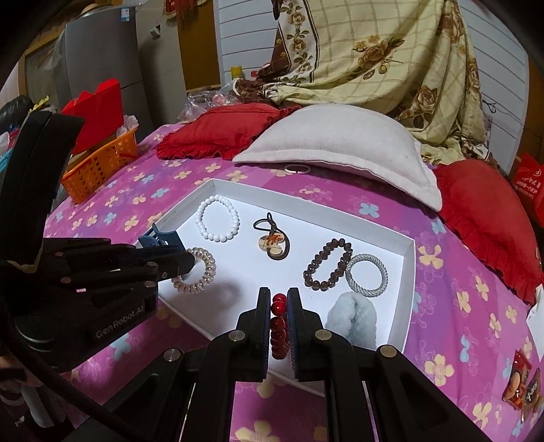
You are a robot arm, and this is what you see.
distance camera point x=404, y=298
1. 19.7 cm 2. 13.7 cm
1
Work out which of the orange basket at x=101, y=167 and point x=283, y=362 is closer to the camera.
1. point x=283, y=362 2. the orange basket at x=101, y=167
1
Which is nearer in depth, point x=252, y=125 or point x=179, y=343?
1. point x=252, y=125 2. point x=179, y=343
2
What's the distance from my viewpoint to point x=258, y=87?
1. 36.6 cm 2. 78.3 cm
2
Next: point x=117, y=150 or point x=317, y=405, which is closer to the camera?
1. point x=317, y=405 2. point x=117, y=150
1
